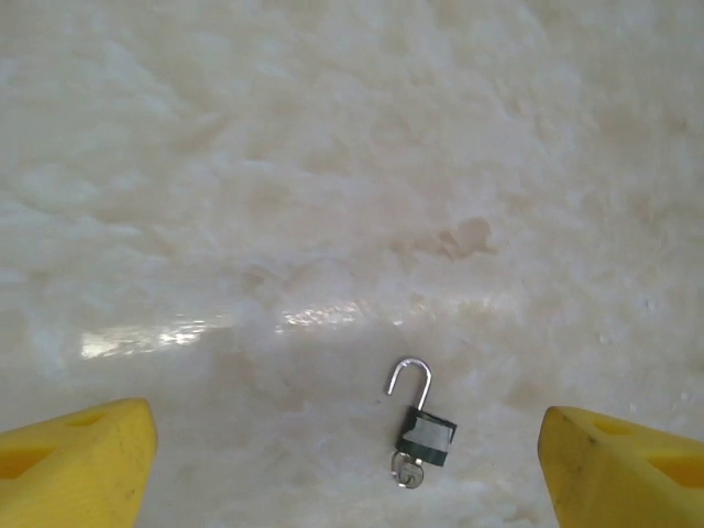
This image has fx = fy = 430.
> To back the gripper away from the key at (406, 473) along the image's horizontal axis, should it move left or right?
Left.
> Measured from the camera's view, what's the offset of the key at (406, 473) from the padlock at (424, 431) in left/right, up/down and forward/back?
Left by 1.0 cm, down by 2.9 cm and forward by 0.5 cm.
